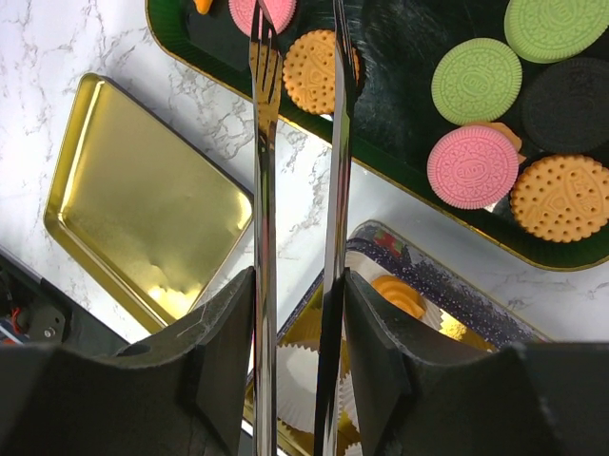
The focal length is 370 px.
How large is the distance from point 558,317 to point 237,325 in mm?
215

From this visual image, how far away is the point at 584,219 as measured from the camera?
0.634ft

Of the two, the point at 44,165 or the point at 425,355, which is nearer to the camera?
the point at 425,355

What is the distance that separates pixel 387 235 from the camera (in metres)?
0.237

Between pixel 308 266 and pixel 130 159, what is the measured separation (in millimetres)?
175

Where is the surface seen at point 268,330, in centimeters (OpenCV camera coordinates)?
(-1.2, 3.6, 13.4)

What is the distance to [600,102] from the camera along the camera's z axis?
0.178 m

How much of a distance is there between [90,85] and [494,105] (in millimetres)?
289

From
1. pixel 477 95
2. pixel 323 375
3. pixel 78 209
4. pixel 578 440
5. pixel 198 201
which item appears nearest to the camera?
pixel 578 440

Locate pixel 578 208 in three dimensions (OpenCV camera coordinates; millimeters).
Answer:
(145, -11, 193)

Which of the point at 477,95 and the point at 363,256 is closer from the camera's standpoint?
the point at 477,95

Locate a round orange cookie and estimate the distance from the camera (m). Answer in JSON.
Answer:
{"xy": [319, 71], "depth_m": 0.221}

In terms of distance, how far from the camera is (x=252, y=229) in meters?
0.288

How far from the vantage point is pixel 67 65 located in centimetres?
31.0

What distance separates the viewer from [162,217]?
12.42 inches

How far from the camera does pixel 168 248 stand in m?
0.323

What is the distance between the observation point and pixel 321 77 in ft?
0.728

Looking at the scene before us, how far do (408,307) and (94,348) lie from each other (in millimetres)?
351
